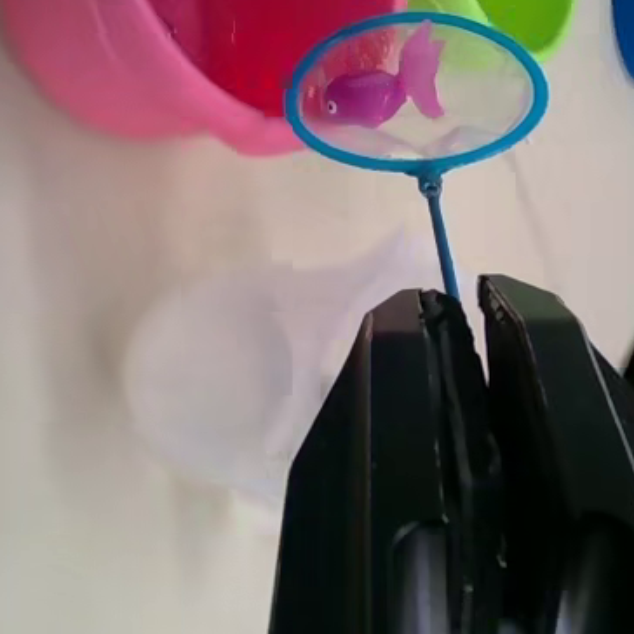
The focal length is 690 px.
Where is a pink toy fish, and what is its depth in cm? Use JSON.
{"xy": [363, 100], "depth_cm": 19.1}
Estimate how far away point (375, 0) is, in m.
0.230
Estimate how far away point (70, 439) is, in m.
0.225
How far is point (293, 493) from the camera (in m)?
0.063
